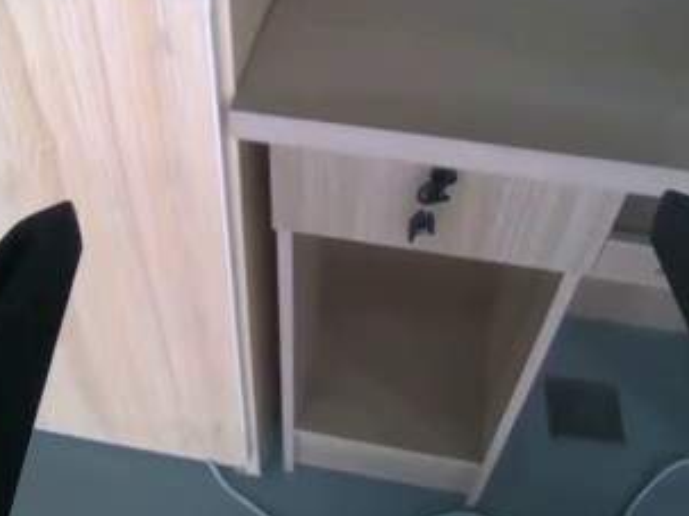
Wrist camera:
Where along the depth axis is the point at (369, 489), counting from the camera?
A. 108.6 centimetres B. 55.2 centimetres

A

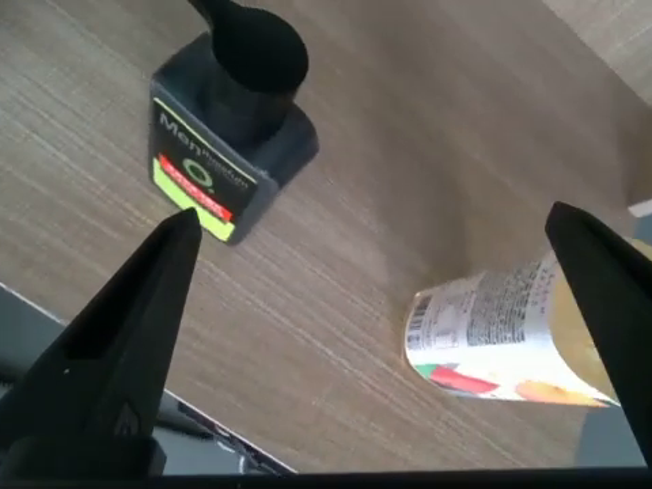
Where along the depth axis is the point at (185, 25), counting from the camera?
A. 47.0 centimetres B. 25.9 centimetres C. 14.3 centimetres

B

